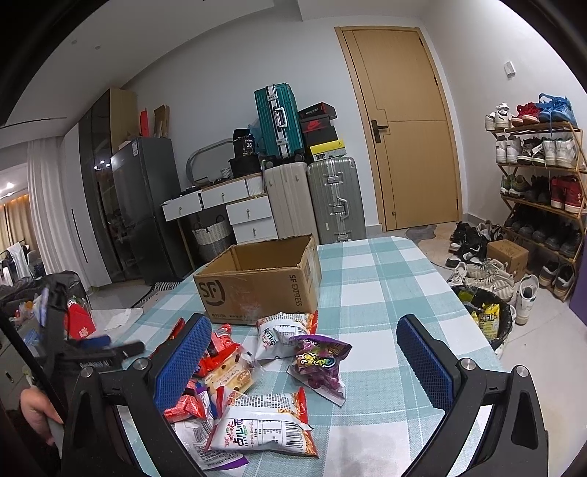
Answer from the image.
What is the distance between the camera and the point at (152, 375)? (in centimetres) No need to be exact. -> 6
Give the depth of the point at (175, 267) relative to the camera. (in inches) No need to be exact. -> 82
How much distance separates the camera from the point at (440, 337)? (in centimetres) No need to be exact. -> 28
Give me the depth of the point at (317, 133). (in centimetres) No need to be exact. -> 168
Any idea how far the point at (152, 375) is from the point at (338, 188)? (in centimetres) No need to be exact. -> 172
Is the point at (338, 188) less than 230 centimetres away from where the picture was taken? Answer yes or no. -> yes
